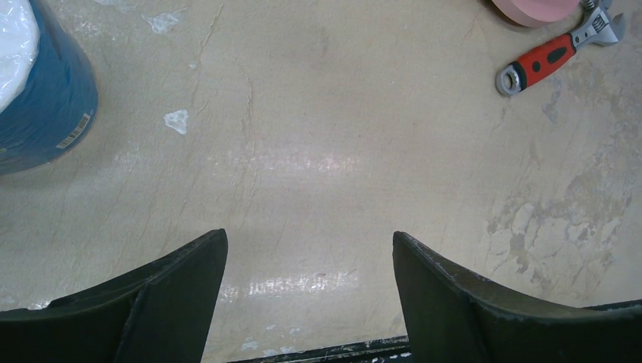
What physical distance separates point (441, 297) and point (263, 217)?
7.40 inches

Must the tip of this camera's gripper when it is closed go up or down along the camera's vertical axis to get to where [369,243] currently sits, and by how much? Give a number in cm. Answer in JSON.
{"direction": "down", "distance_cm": 3.1}

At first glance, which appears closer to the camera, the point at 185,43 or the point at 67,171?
the point at 67,171

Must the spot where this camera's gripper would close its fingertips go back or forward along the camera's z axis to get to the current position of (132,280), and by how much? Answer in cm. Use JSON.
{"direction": "back", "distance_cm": 6.2}

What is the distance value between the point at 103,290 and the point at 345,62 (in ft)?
0.84

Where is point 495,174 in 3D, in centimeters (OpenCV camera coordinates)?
(18.9, -1.0, 36.0)

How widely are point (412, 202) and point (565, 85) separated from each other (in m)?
0.28

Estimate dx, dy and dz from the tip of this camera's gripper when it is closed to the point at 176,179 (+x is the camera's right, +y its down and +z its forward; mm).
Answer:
(-100, -27, 85)

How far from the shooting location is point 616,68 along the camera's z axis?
1.488 ft

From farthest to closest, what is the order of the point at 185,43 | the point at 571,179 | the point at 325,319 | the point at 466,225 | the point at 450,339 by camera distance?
the point at 571,179 > the point at 466,225 > the point at 325,319 > the point at 185,43 > the point at 450,339

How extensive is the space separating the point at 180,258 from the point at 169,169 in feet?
0.48

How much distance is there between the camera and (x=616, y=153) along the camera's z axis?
453mm

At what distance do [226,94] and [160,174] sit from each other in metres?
0.08

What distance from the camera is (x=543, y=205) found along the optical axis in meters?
0.39

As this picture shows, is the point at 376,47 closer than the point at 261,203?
No

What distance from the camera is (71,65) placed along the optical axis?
0.518ft

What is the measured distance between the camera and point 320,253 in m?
0.28

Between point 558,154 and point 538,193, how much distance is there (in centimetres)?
6.1

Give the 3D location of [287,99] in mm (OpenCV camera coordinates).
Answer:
(-31, -68, 266)

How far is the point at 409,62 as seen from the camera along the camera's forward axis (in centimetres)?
31.4

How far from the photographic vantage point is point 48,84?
136 millimetres

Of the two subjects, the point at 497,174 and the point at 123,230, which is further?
the point at 497,174

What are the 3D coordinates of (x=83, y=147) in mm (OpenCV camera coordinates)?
(-158, -23, 211)

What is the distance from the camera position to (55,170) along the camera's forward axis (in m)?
0.20

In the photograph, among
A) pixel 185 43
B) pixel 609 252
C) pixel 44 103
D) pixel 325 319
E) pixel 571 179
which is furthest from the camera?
pixel 609 252

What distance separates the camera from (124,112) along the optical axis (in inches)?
8.68

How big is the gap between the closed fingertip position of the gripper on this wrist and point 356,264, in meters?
0.15
